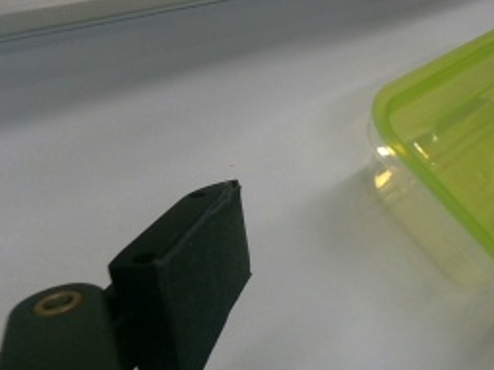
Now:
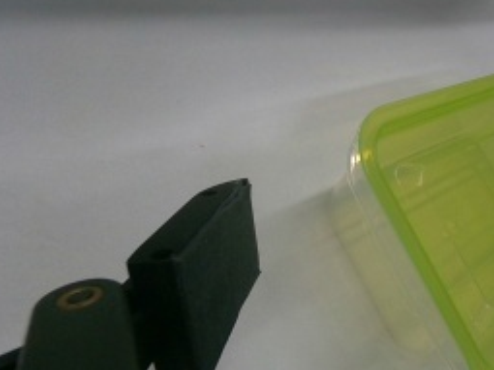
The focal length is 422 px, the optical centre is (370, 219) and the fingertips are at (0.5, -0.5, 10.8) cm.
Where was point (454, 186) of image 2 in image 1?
[477, 142]
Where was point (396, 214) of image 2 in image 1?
[426, 176]
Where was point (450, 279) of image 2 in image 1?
[489, 223]
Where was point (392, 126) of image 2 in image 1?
[399, 101]
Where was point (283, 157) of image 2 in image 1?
[315, 152]
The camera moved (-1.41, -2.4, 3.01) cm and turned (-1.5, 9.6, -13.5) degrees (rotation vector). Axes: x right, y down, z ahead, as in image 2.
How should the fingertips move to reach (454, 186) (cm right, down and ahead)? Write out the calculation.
Same point in image 1: (477, 142)
Lens distortion: small
Corrected for the turn = (477, 142) rotated by (1.5, -9.6, 13.5) degrees = (421, 151)
Disparity in y = 151 - 186 = -35 px
Pixels from centre = 151 - 219 = -68 px
Depth = (focal length · move down - pixels from centre · move ahead) / disparity = (422 · (-2.4) - (-68) · 3.01) / (-35) = (-1012.8 - (-204.68)) / (-35) = -808.12 / (-35) = 23.1 cm
Right of the camera = (x - centre x) · depth / focal length = (454 - 370) · 23.1 / 422 = 4.6 cm
Down from the camera = (y - centre y) · depth / focal length = (186 - 219) · 23.1 / 422 = -1.8 cm
From the fingertips = (right, down, depth) - fingertips = (4.6, -1.8, 23.1) - (0.5, -0.5, 10.8) = (4.1, -1.3, 12.3) cm
Would closing now pinch that exact spot? no
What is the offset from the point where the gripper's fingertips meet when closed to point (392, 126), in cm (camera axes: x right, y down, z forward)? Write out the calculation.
Same point in image 1: (399, 101)
Lens distortion: small
Corrected for the turn = (399, 101) rotated by (1.5, -9.6, 13.5) degrees = (357, 91)
Disparity in x = 357 - 392 = -35 px
Pixels from centre = 357 - 370 = -13 px
Depth = (focal length · move right - pixels from centre · move ahead) / disparity = (422 · (-1.41) - (-13) · 3.01) / (-35) = (-595.02 - (-39.13)) / (-35) = -555.89 / (-35) = 15.9 cm
Right of the camera = (x - centre x) · depth / focal length = (392 - 370) · 15.9 / 422 = 0.8 cm
Down from the camera = (y - centre y) · depth / focal length = (126 - 219) · 15.9 / 422 = -3.5 cm
From the fingertips = (right, down, depth) - fingertips = (0.8, -3.5, 15.9) - (0.5, -0.5, 10.8) = (0.3, -3.0, 5.1) cm
Would closing now pinch that exact spot? no
